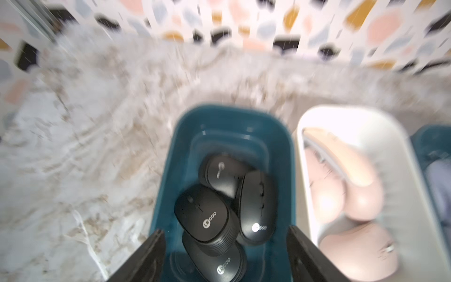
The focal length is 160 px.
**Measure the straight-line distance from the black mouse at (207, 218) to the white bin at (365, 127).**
~274 millimeters.

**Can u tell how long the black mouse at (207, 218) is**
~91 millimeters.

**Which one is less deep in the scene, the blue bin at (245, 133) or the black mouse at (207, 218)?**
The black mouse.

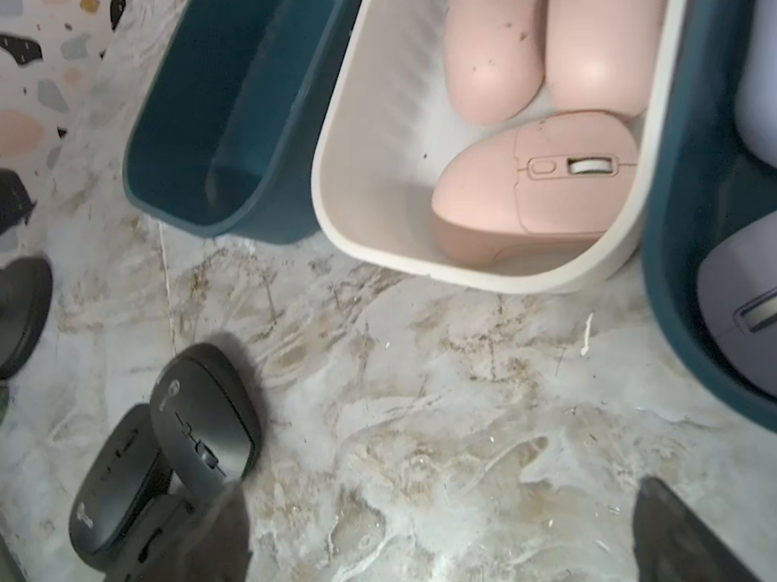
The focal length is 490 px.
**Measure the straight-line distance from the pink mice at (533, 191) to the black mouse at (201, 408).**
~235 millimeters.

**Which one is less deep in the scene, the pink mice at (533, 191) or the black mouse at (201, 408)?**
The pink mice.

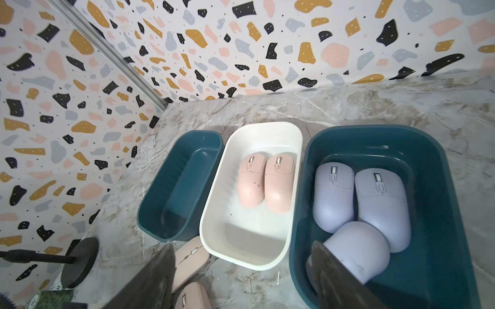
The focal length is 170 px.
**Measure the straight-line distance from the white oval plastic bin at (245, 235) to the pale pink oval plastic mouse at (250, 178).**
~101 millimeters.

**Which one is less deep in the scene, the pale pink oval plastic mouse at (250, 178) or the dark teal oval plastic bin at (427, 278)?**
The dark teal oval plastic bin.

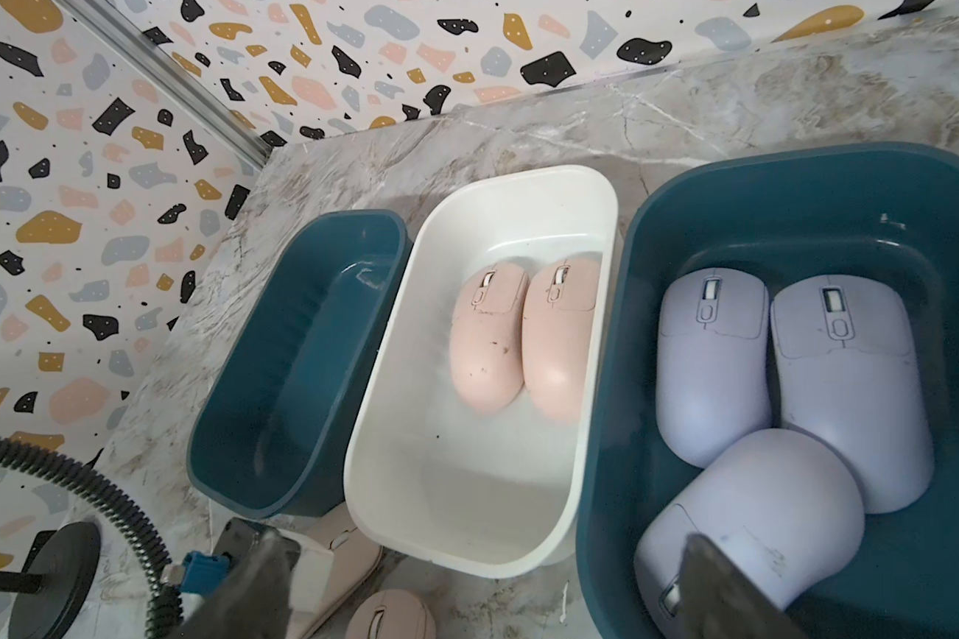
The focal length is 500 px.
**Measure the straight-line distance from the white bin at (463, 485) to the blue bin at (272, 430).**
~219 millimeters.

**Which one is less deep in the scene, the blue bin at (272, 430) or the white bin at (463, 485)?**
The white bin.

